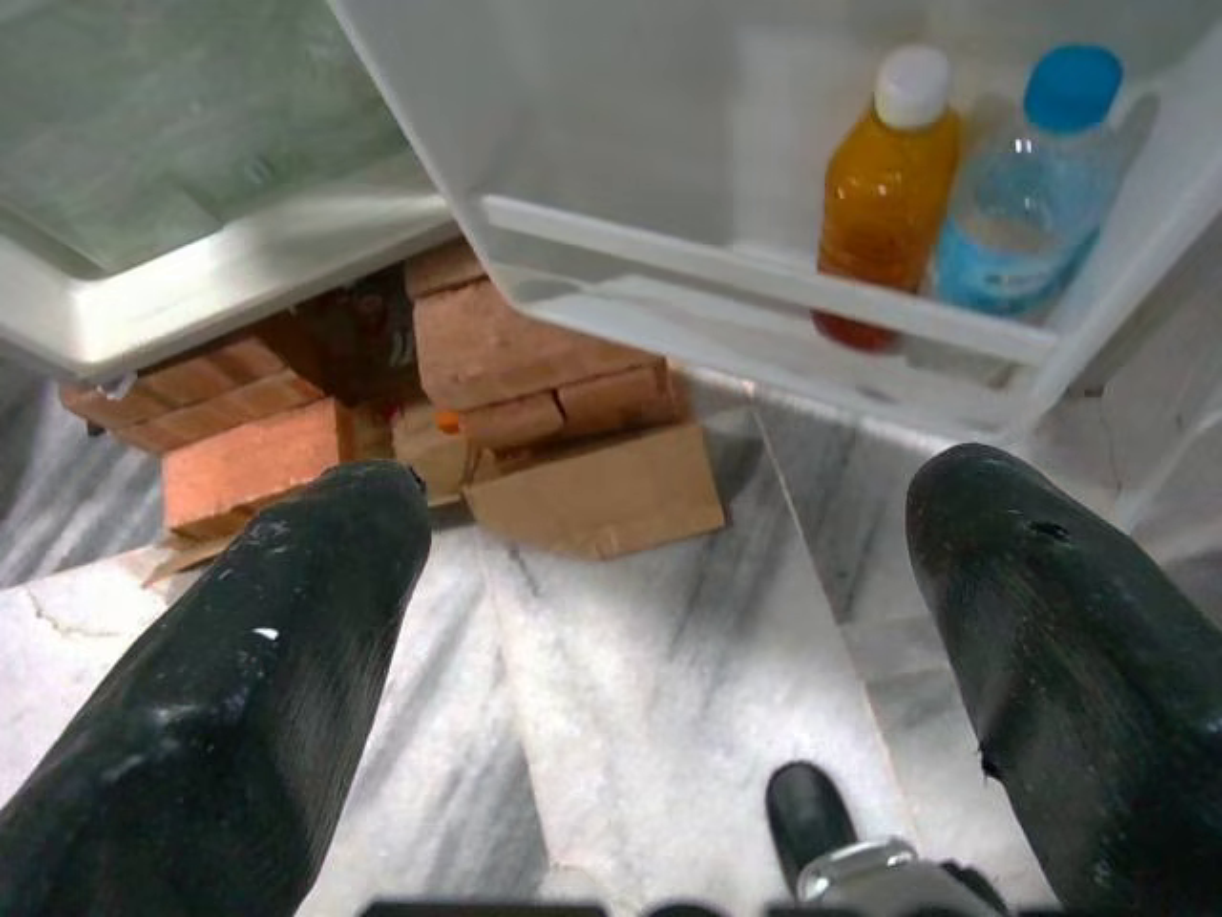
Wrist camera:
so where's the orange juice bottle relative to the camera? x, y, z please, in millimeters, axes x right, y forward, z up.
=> (123, 340, 131)
